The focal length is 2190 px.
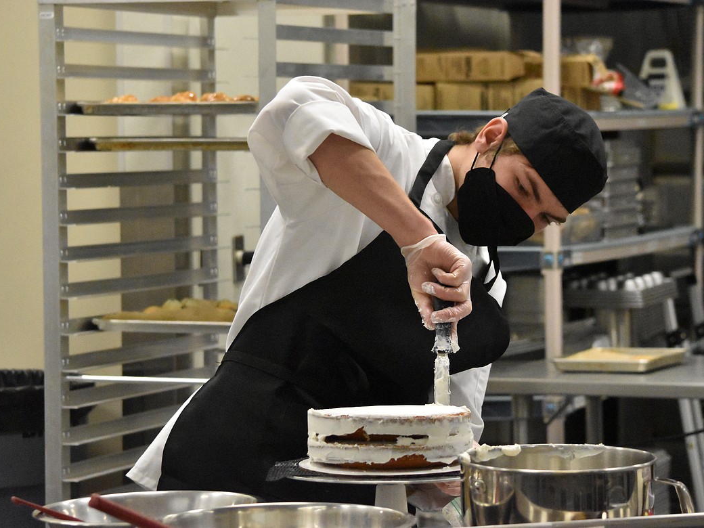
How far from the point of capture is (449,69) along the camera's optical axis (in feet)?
25.8

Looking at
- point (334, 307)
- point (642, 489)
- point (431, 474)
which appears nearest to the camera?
point (642, 489)

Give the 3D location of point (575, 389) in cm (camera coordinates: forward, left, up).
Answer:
(688, -70, -40)

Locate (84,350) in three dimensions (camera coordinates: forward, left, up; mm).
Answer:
(7654, 934, -304)

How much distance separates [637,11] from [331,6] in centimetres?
433

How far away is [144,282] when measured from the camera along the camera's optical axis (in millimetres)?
6900

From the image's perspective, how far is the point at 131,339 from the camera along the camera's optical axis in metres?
7.79

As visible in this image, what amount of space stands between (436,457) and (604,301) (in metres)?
5.43

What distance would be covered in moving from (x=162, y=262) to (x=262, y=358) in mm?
4046

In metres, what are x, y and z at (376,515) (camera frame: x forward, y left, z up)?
(2.27, -0.02, -0.26)

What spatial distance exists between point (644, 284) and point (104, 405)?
6.99 feet

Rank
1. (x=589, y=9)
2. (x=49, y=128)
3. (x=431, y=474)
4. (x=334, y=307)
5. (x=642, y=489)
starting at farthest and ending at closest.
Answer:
(x=589, y=9) → (x=49, y=128) → (x=334, y=307) → (x=431, y=474) → (x=642, y=489)

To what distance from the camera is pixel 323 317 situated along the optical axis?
371 centimetres

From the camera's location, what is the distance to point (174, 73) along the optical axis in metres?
7.10

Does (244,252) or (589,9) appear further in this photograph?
(589,9)

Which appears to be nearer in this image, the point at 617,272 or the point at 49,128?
the point at 49,128

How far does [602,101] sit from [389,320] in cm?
476

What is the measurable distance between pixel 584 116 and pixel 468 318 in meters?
0.41

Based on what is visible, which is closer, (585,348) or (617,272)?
(585,348)

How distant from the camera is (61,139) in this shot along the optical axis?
6.36m

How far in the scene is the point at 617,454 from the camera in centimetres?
263

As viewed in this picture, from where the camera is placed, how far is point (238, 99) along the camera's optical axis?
619 cm

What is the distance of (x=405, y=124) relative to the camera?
653cm
